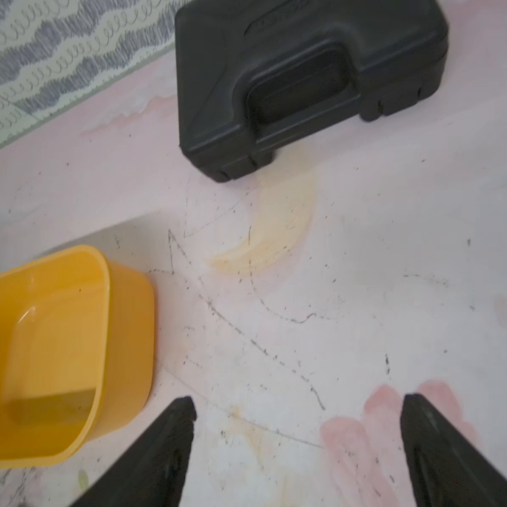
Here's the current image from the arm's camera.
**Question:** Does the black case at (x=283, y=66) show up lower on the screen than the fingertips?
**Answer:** No.

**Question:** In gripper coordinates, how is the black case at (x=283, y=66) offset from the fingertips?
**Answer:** 1.2 centimetres to the left / 11.0 centimetres up / 22.8 centimetres forward.

